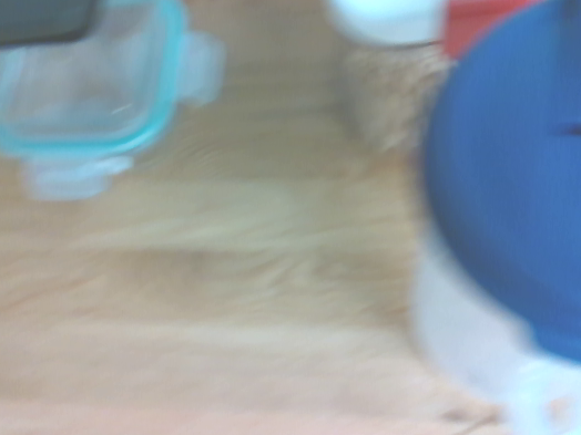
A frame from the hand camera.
- How far is the surface at (104, 209) from where the picture was taken?
[A] 80.1 cm
[B] 28.1 cm
[C] 16.7 cm
[D] 47.5 cm
- [D] 47.5 cm
- Is the separation between the surface at (401, 317) and the camera under 70 cm?
[A] Yes
[B] No
- [A] Yes
- Work out how far the surface at (155, 74) is from the camera's viewpoint.
[A] 76.3 cm
[B] 44.2 cm
[C] 25.7 cm
- [B] 44.2 cm
- how far away is the surface at (129, 291) from the camera in this shot
[A] 45.1 cm
[B] 24.7 cm
[C] 82.4 cm
- [A] 45.1 cm
- depth of the surface at (308, 72)
[A] 24.9 cm
[B] 49.9 cm
- [B] 49.9 cm
- Checking: how far is the surface at (79, 175) from my camera right now?
[A] 46.6 cm
[B] 82.5 cm
[C] 26.4 cm
- [A] 46.6 cm
